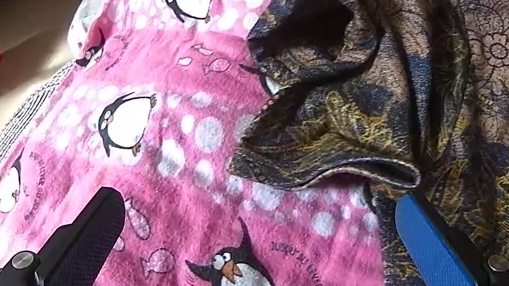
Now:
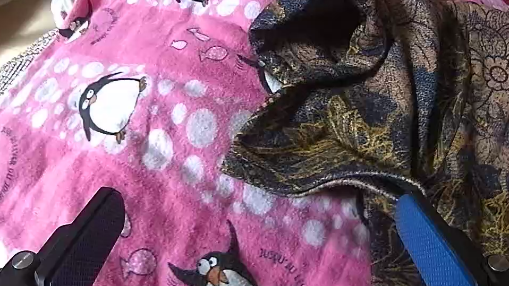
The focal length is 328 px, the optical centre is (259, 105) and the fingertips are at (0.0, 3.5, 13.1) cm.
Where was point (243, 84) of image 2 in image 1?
[246, 91]
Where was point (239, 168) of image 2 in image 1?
[245, 167]
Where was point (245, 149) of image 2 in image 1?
[250, 150]
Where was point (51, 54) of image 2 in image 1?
[70, 83]
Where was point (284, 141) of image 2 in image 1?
[286, 139]
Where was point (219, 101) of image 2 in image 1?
[223, 108]
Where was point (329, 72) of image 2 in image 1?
[323, 70]
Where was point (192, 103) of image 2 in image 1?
[198, 113]
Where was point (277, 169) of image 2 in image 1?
[280, 165]
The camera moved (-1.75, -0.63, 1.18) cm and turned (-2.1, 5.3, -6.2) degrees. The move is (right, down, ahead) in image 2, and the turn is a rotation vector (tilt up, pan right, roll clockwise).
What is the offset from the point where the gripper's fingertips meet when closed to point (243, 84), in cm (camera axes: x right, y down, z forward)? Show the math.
Same point in image 1: (246, 91)
Lens distortion: small
With the camera's turn undone = (246, 91) rotated by (2.1, -5.3, 6.2) degrees = (218, 76)
Shift in x = 218 - 243 = -25 px
Pixels from centre = 218 - 259 = -41 px
Depth = (focal length * move right - pixels from centre * move ahead) / shift = (328 * (-1.75) - (-41) * 1.18) / (-25) = (-574 - (-48.38)) / (-25) = -525.62 / (-25) = 21.0 cm
Right of the camera = (x - centre x) * depth / focal length = (243 - 259) * 21.0 / 328 = -1.0 cm
Down from the camera = (y - centre y) * depth / focal length = (84 - 105) * 21.0 / 328 = -1.3 cm
From the fingertips = (right, down, depth) - fingertips = (-1.0, -1.3, 21.0) - (0.0, 3.5, 13.1) = (-1.0, -4.8, 7.9) cm
Between the fingers? no
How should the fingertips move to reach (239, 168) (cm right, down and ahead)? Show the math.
Same point in image 1: (245, 167)
Lens distortion: small
With the camera's turn undone = (245, 167) rotated by (2.1, -5.3, 6.2) degrees = (209, 152)
Shift in x = 209 - 239 = -30 px
Pixels from centre = 209 - 259 = -50 px
Depth = (focal length * move right - pixels from centre * move ahead) / shift = (328 * (-1.75) - (-50) * 1.18) / (-30) = (-574 - (-59)) / (-30) = -515 / (-30) = 17.2 cm
Right of the camera = (x - centre x) * depth / focal length = (239 - 259) * 17.2 / 328 = -1.0 cm
Down from the camera = (y - centre y) * depth / focal length = (168 - 105) * 17.2 / 328 = 3.3 cm
From the fingertips = (right, down, depth) - fingertips = (-1.0, 3.3, 17.2) - (0.0, 3.5, 13.1) = (-1.0, -0.2, 4.1) cm
Between the fingers? no
